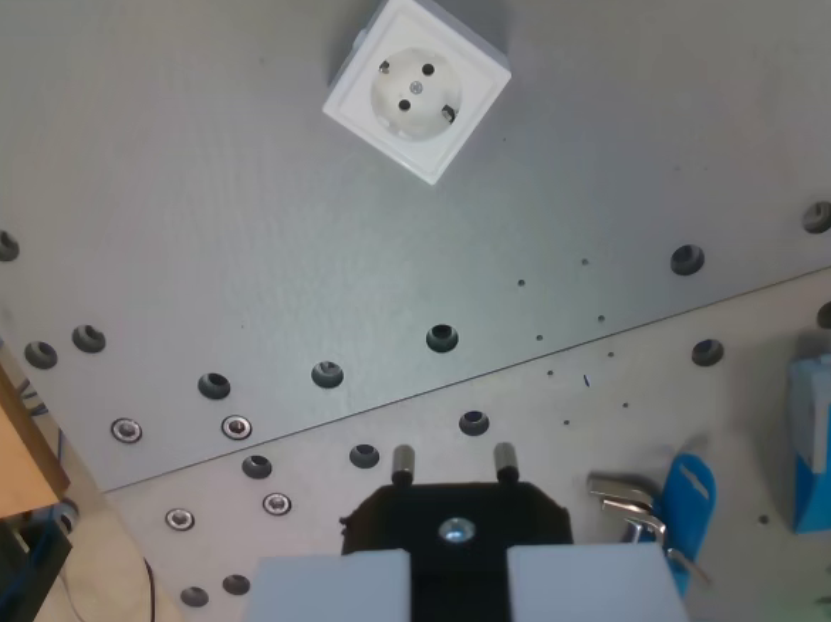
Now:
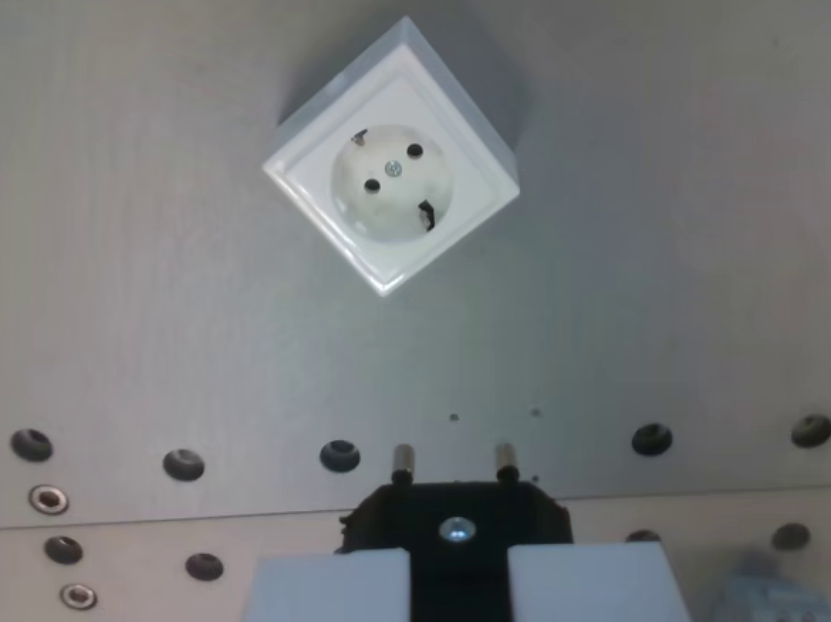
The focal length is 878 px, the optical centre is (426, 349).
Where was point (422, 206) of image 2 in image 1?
[444, 109]
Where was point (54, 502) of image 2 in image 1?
[241, 428]
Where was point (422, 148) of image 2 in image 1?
[433, 66]
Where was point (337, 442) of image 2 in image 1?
[437, 327]
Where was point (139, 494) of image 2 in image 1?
[301, 407]
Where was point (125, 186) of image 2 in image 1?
[233, 165]
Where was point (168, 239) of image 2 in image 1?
[272, 197]
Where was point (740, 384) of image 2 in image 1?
[745, 191]
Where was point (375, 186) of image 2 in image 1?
[407, 105]
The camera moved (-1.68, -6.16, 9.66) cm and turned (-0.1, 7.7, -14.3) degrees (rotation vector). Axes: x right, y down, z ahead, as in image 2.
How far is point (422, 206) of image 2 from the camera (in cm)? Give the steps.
In image 1: (444, 109)
Lens distortion: small
With the camera's turn undone = (444, 109) rotated by (0.1, -7.7, 14.3) degrees = (386, 104)
Shift in y = 104 - 206 = -102 px
Pixels from centre = 104 - 349 = -245 px
Depth = (focal length * move down - pixels from centre * move ahead) / shift = (878 * (-6.16) - (-245) * 9.66) / (-102) = (-5408.48 - (-2366.7)) / (-102) = -3041.78 / (-102) = 29.8 cm
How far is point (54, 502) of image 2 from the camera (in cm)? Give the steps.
In image 1: (241, 428)
Lens distortion: small
With the camera's turn undone = (241, 428) rotated by (0.1, -7.7, 14.3) degrees = (100, 364)
Shift in y = 364 - 502 = -138 px
Pixels from centre = 364 - 349 = 15 px
Depth = (focal length * move down - pixels from centre * move ahead) / shift = (878 * (-6.16) - 15 * 9.66) / (-138) = (-5408.48 - 144.9) / (-138) = -5553.38 / (-138) = 40.2 cm
